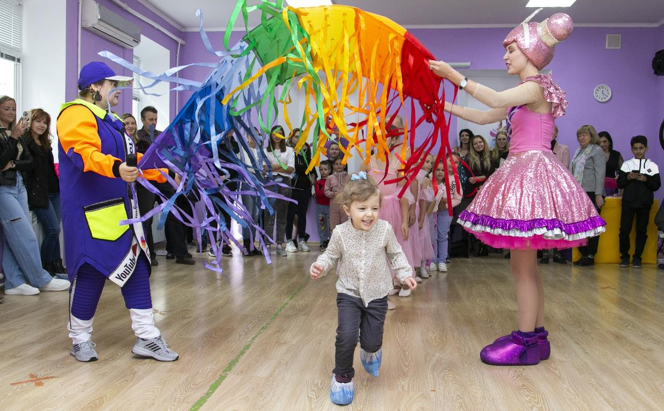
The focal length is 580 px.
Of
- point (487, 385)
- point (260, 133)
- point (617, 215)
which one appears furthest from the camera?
point (617, 215)

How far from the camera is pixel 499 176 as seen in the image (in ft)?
8.30

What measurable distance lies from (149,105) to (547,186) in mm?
6886

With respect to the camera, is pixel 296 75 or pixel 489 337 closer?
pixel 296 75

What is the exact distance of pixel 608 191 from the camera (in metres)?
7.26

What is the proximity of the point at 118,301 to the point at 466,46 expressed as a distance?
19.8ft

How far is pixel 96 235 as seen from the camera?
95.7 inches

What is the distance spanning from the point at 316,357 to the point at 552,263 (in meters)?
4.25

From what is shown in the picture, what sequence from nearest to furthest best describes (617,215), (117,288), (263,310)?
(263,310) < (117,288) < (617,215)

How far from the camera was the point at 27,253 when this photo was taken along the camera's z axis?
13.7 feet

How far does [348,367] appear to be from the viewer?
2.16m

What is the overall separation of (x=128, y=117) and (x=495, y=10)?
4692 millimetres

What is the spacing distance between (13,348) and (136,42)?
469 cm

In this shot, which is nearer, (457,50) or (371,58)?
(371,58)

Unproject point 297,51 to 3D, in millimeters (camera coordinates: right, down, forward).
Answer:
(-141, -626, 2375)

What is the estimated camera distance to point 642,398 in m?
2.17

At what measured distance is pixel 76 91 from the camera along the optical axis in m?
5.82

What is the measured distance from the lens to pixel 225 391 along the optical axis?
2.21 meters

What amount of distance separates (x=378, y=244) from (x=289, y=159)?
458cm

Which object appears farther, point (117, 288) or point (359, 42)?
point (117, 288)

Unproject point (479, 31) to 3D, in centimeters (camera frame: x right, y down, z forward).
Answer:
(204, -240, 807)

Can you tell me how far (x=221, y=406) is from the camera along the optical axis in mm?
2062

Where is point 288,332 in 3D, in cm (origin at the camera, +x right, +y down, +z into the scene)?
(-23, 67, 311)
